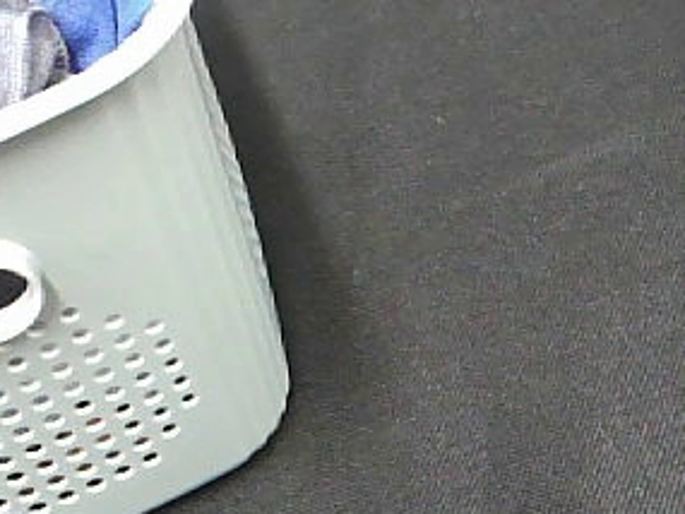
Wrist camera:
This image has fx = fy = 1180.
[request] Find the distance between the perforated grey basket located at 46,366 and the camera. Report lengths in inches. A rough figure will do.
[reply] 14 in
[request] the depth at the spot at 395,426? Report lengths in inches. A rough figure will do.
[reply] 17 in
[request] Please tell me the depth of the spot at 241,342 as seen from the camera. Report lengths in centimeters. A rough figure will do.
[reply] 39 cm
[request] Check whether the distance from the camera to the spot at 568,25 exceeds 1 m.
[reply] no
